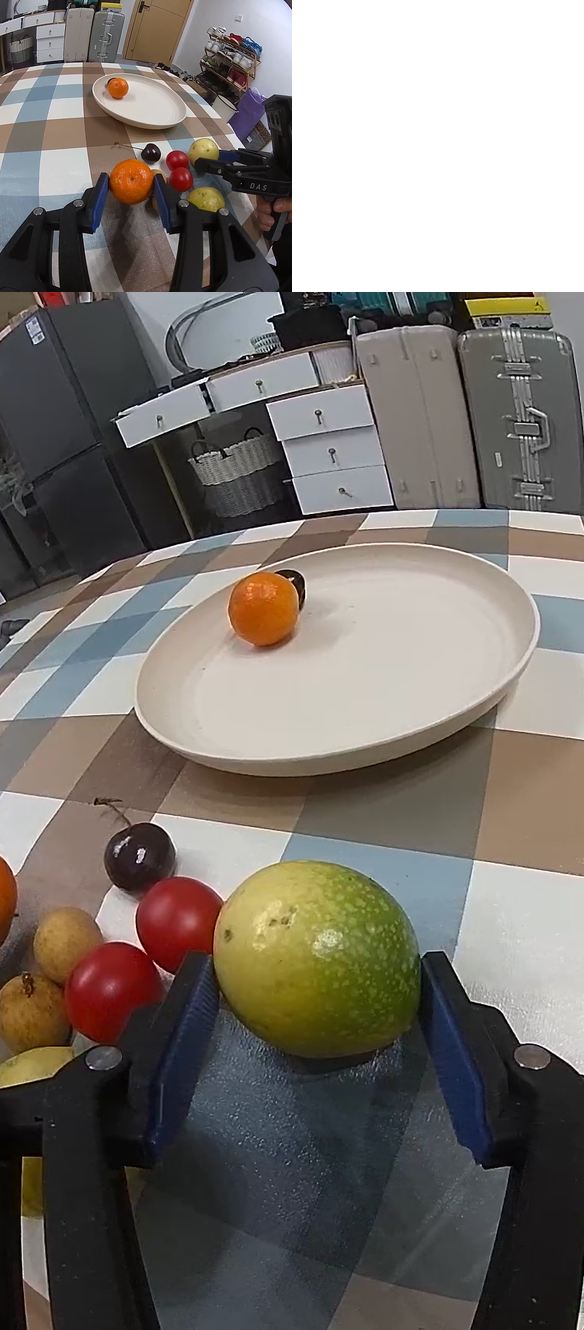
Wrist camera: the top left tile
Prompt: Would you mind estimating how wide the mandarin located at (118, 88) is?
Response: 0.052m

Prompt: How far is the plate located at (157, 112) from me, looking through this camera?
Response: 0.345m

